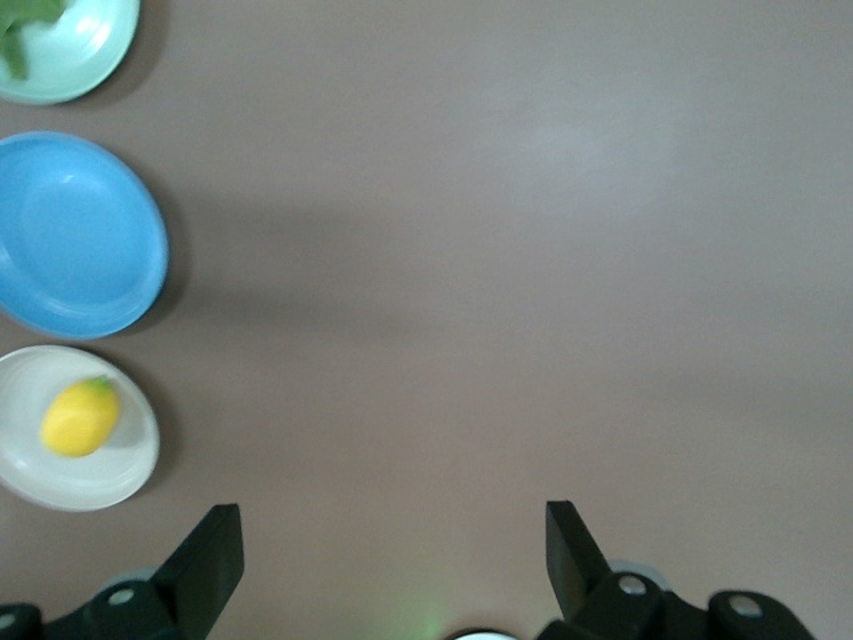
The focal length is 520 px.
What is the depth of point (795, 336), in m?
0.55
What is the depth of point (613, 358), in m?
0.56
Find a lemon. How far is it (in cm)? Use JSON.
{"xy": [81, 416], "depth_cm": 51.3}
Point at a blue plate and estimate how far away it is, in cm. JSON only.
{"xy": [84, 250], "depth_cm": 51.8}
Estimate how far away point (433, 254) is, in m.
0.52
